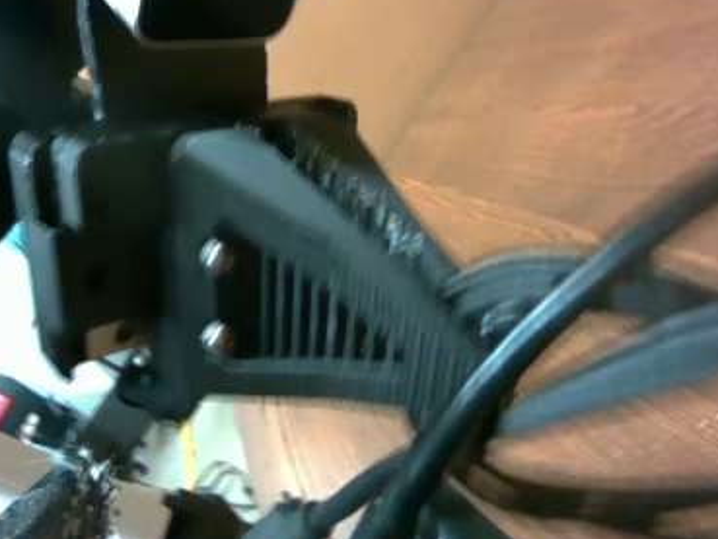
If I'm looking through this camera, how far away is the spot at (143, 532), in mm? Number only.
422
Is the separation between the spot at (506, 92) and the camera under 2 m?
yes
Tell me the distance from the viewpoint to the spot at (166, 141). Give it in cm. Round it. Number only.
14
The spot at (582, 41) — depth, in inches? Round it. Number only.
29
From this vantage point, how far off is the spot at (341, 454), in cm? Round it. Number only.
63
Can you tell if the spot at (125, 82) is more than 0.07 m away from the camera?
yes
